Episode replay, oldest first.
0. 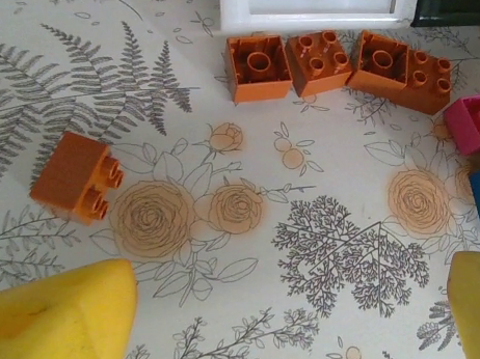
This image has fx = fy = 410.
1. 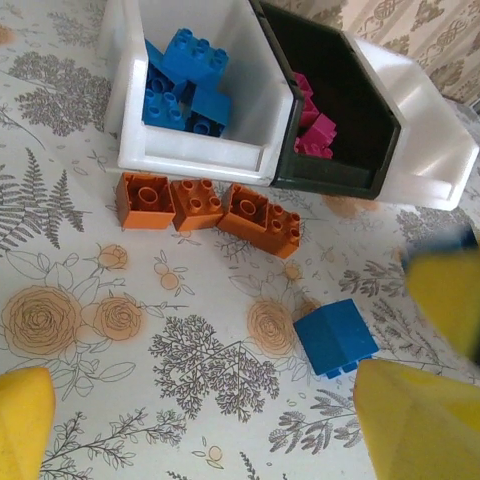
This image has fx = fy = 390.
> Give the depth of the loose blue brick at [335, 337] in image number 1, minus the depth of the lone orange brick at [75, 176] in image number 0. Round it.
8 centimetres
